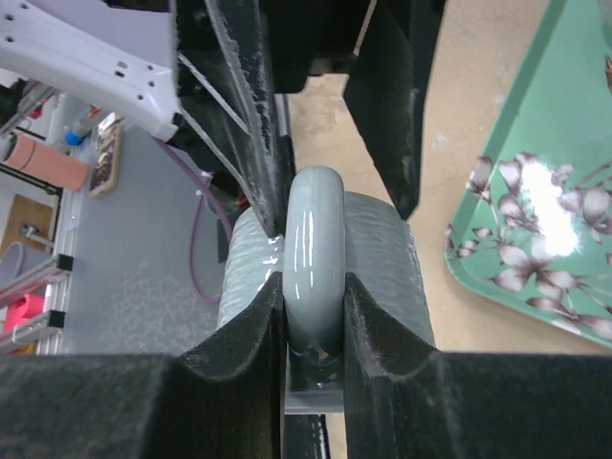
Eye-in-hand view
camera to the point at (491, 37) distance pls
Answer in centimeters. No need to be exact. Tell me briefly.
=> The distance from the camera to the point at (491, 37) is 43 centimeters.
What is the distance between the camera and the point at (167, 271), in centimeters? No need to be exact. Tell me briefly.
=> Seen from the camera, the point at (167, 271) lies at a depth of 61 centimeters.
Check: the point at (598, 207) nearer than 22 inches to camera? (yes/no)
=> Yes.
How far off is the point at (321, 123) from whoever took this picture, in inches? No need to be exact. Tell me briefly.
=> From the viewpoint of this photo, the point at (321, 123) is 21 inches away.
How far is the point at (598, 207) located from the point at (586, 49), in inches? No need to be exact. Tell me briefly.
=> Straight-line distance, the point at (598, 207) to the point at (586, 49): 6 inches.
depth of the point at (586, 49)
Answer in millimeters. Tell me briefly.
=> The point at (586, 49) lies at roughly 364 millimeters from the camera.
